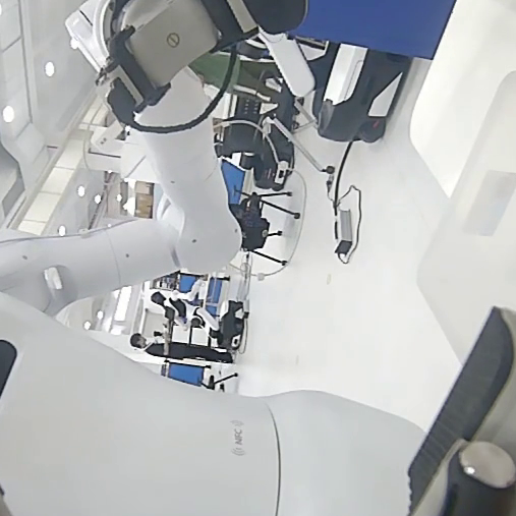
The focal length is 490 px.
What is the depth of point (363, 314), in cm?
233.7
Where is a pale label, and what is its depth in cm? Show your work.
Position in the image: (491, 188)
Opposite edges: (476, 234), (504, 172)
Span in the image = sqrt((504 - 476)^2 + (234 - 172)^2) = 68 px
Real span: about 5.9 cm
Depth = focal length * real span / span in the image = 490 * 5.9 / 68 = 42.5 cm
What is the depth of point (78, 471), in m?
0.41
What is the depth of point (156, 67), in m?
0.33
